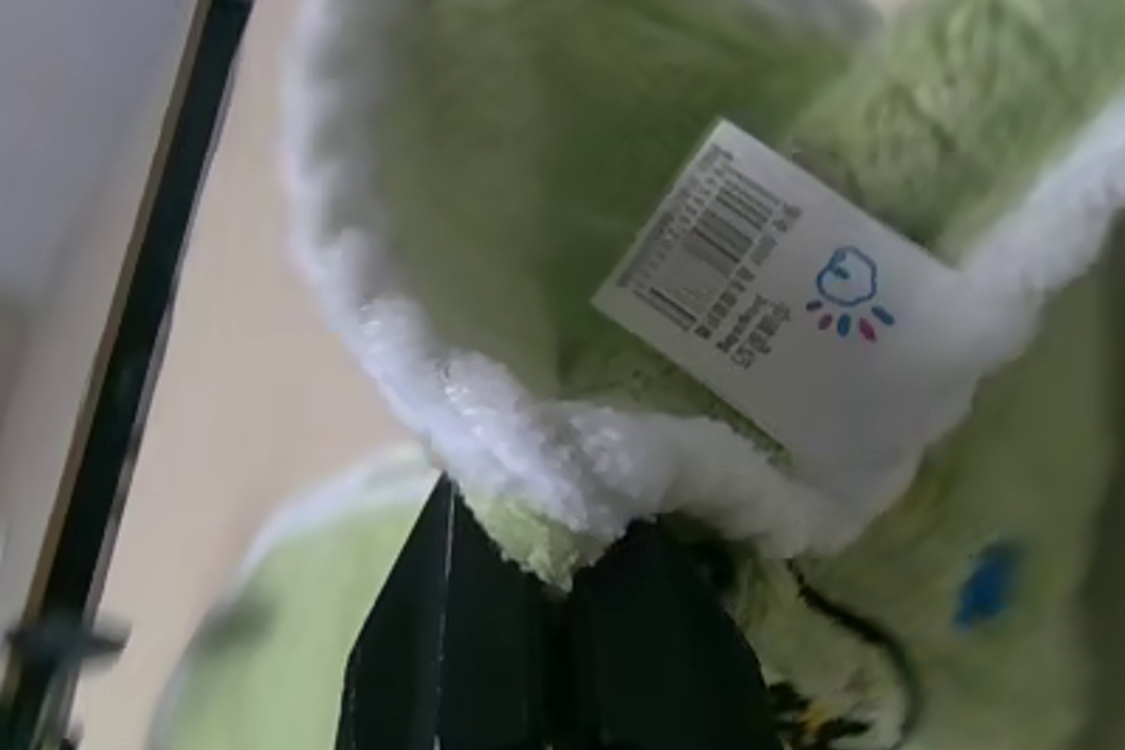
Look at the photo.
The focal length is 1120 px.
Looking at the small white label, how wide is it? No need to be exact. Answer: It's about 1 in across.
Give me the range from the camera to the small white label. No need to be exact. Answer: It's roughly 5 in from the lens.
